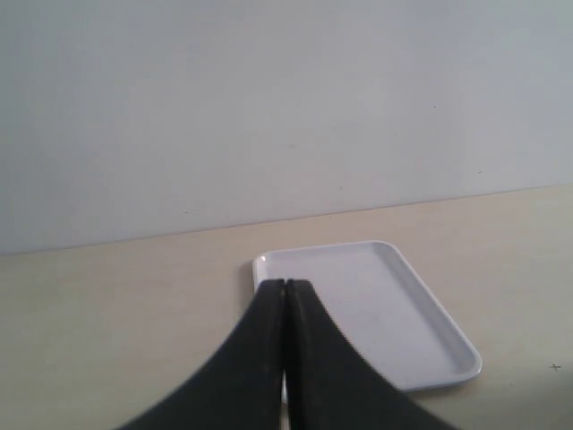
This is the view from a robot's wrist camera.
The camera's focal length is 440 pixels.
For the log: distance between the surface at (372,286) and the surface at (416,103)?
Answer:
30 cm
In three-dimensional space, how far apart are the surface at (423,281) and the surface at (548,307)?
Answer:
13 cm
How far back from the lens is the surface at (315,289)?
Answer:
53 cm
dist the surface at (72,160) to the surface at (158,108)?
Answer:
14 cm
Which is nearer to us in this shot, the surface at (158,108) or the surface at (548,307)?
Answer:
the surface at (548,307)
